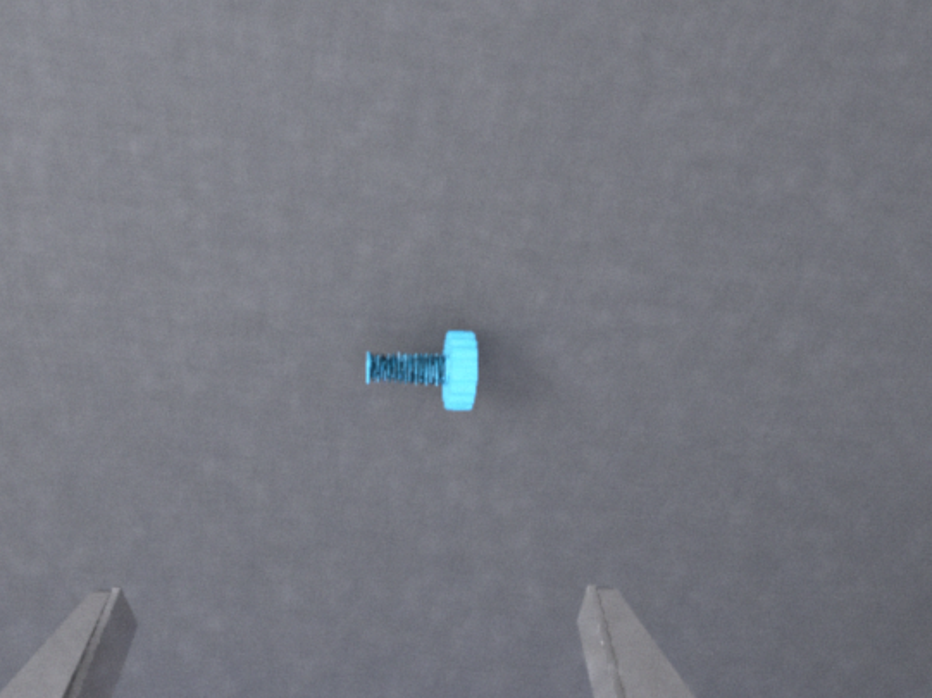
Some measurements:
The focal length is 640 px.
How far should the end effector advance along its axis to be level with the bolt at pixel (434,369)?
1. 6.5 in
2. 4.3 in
2
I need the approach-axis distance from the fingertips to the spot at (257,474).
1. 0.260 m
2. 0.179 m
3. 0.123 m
3
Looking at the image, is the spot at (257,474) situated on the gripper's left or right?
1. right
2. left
2
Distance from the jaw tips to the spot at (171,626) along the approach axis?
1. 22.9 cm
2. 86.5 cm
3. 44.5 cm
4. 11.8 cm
4
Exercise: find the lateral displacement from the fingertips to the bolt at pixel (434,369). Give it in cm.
right by 1.8 cm
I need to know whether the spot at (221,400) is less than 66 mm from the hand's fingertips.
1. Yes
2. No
2
